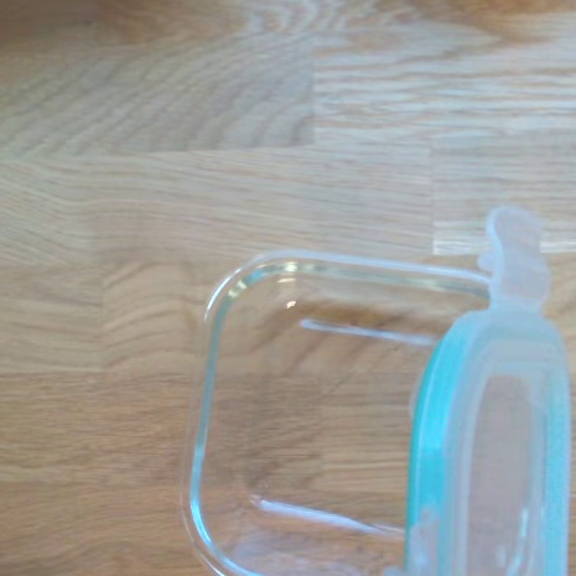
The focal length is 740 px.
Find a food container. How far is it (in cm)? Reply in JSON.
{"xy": [379, 430], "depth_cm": 32.1}
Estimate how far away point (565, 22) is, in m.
0.316
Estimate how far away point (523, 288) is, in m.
0.314
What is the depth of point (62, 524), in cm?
34.2
